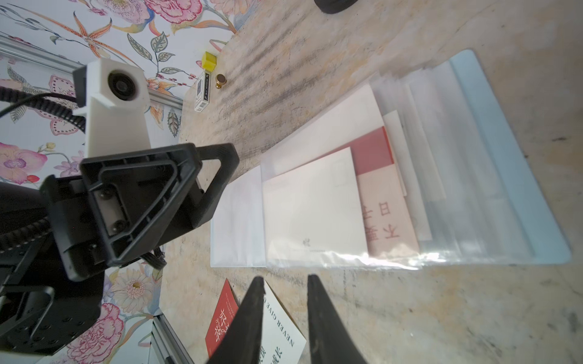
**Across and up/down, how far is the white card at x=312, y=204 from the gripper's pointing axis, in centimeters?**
You'd move 2.8 centimeters right and 3.4 centimeters down.

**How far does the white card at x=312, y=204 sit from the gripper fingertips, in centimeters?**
I'd put it at 12.3 centimeters.

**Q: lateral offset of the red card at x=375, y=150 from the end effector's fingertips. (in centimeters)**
About 7.4 centimeters right, I think.

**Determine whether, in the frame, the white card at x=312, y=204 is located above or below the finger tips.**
The white card at x=312, y=204 appears above the finger tips in the frame.

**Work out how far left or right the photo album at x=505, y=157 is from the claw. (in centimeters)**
Best guess: 14.9 centimeters right.

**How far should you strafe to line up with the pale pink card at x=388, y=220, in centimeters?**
7.8 centimeters right, approximately.

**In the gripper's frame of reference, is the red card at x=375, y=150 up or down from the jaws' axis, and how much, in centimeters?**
Go 2.9 centimeters up.

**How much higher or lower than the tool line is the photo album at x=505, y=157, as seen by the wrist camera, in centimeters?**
I'd say 3.6 centimeters up.

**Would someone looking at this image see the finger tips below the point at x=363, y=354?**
No.

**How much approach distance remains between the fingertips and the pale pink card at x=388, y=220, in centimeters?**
Roughly 6.2 centimeters.

